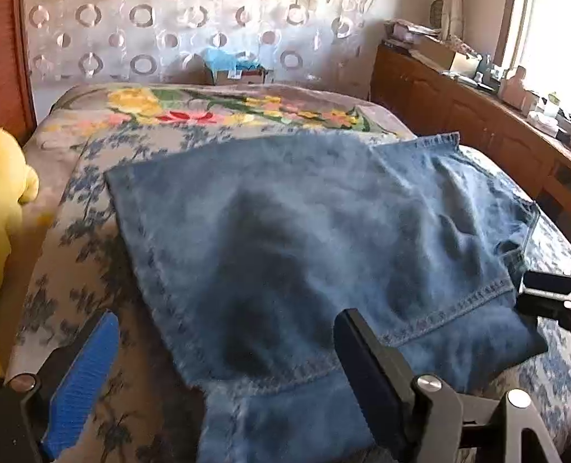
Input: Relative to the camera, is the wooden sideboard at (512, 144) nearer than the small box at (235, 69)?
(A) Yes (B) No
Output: A
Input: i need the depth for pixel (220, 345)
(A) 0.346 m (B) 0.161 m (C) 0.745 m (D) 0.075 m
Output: B
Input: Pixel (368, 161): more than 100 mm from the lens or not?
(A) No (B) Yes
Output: B
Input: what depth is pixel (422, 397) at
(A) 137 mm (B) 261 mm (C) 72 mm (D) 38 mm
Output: C
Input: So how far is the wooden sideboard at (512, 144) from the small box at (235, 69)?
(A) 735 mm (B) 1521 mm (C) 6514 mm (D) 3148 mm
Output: B
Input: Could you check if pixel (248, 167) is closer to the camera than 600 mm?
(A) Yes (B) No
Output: A
